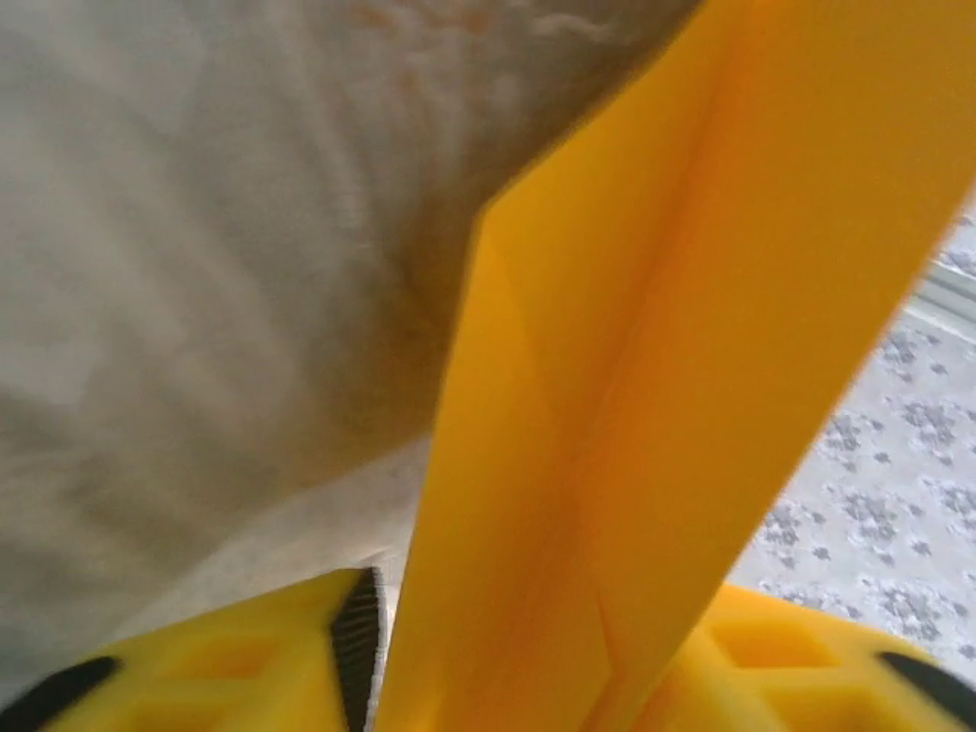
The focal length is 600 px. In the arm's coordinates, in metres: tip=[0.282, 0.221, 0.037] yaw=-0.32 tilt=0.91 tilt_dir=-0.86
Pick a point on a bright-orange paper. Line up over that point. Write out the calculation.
Bright-orange paper: pixel (641, 336)
Where the gripper would land: (496, 592)
Error right in the image ≈ 0.030 m
Error up in the image ≈ 0.034 m
Image right, in the arm's axes = (cos(yaw), sin(yaw)) = (cos(-0.32), sin(-0.32)) = (0.949, -0.315)
Image up, in the arm's axes = (-sin(yaw), cos(yaw)) = (0.315, 0.949)
Move = error right * image right + error up * image up = 0.030 * (0.949, -0.315) + 0.034 * (0.315, 0.949) = (0.039, 0.023) m
Goal = tip + move = (0.282, 0.221) + (0.039, 0.023) = (0.321, 0.244) m
Distance to move = sqrt(0.039^2 + 0.023^2) = 0.045 m
Lined up to begin with (within 0.02 m)? 0.045 >= 0.02, so no
